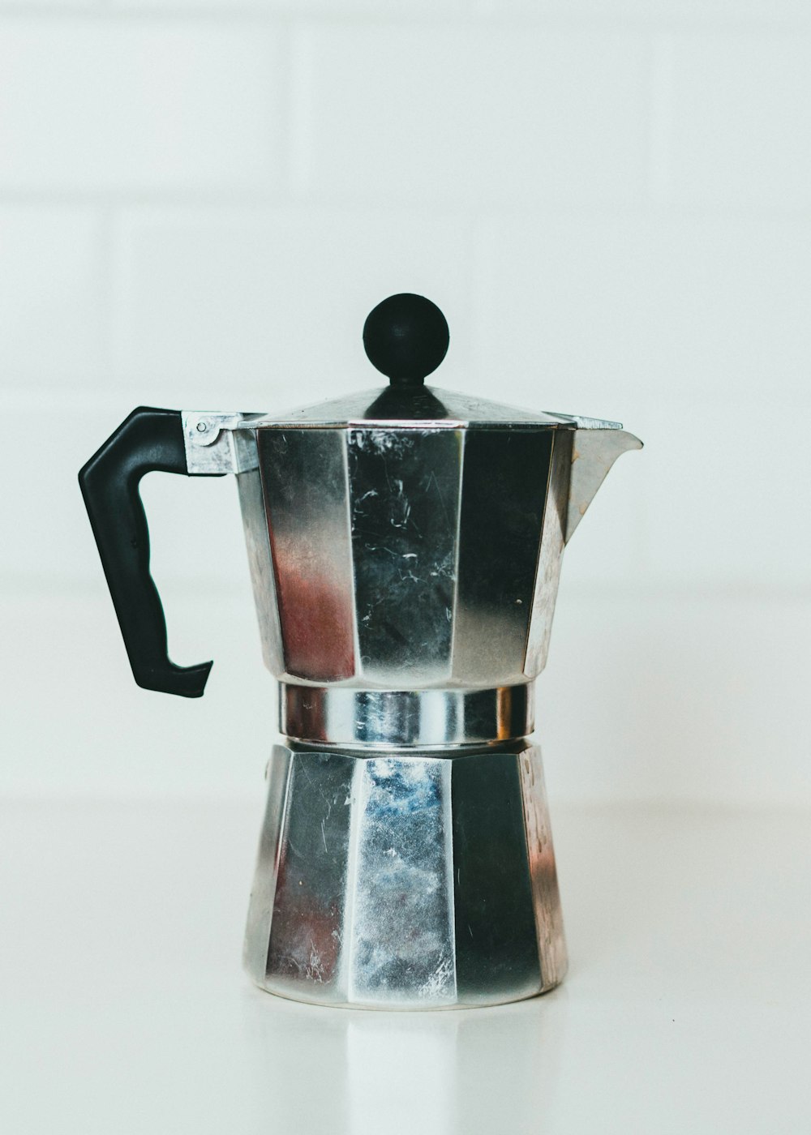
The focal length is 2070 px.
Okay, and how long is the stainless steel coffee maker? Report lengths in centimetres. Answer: 20.0 cm end to end.
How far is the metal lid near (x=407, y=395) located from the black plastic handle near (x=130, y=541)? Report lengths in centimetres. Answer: I'd say 9.4 cm.
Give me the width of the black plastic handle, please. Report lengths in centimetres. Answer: The black plastic handle: about 4.2 cm.
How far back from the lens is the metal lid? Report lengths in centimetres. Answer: About 60.7 cm.
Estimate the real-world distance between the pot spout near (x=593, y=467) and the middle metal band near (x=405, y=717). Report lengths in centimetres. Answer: Looks like 9.6 cm.
